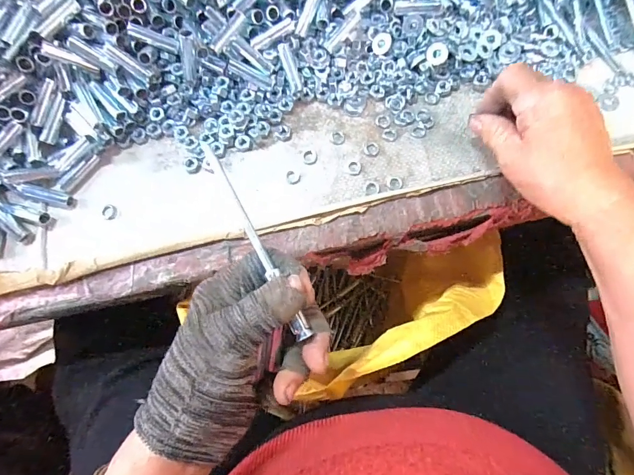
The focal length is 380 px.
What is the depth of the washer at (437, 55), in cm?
34.0
